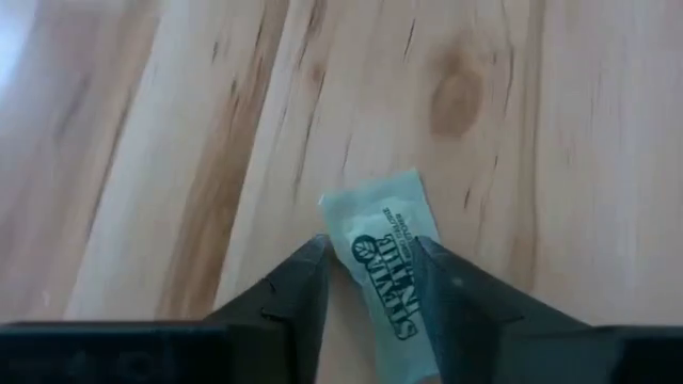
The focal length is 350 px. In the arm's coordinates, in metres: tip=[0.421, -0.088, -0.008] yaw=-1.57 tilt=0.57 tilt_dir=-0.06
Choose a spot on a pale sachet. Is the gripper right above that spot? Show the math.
Pale sachet: at (378, 214)
Spot straight below the gripper: (376, 255)
Error right in the picture ~ 0.000 m
Error up in the picture ~ 0.011 m
Picture right, in the arm's axes = (cos(yaw), sin(yaw)) = (cos(-1.57), sin(-1.57)) = (0.001, -1.000)
Picture up, in the arm's axes = (-sin(yaw), cos(yaw)) = (1.000, 0.001)
Move = error right * picture right + error up * picture up = 0.000 * (0.001, -1.000) + 0.011 * (1.000, 0.001) = (0.011, 0.000) m
Target = tip + move = (0.421, -0.088) + (0.011, 0.000) = (0.432, -0.088) m
Length of the move = sqrt(0.011**2 + 0.000**2) = 0.011 m
Lined up (within 0.02 m)? 0.011 < 0.02, so yes
